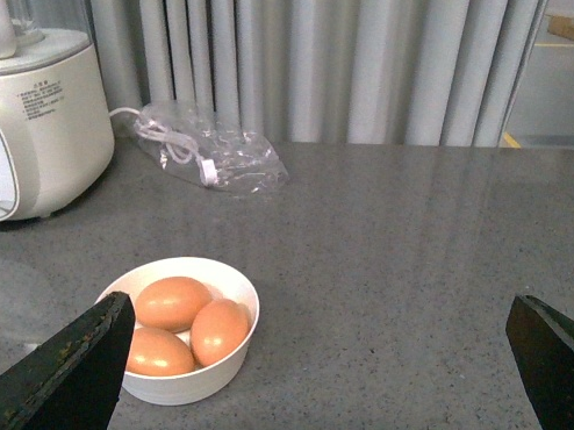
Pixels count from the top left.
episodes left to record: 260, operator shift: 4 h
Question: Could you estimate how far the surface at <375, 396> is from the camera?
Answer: 330 millimeters

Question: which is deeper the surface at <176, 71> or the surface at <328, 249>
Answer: the surface at <176, 71>

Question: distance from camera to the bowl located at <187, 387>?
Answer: 298 millimeters

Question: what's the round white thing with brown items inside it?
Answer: It's a white bowl.

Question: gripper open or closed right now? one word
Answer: Open

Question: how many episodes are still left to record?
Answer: 260 episodes

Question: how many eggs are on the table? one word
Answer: Three

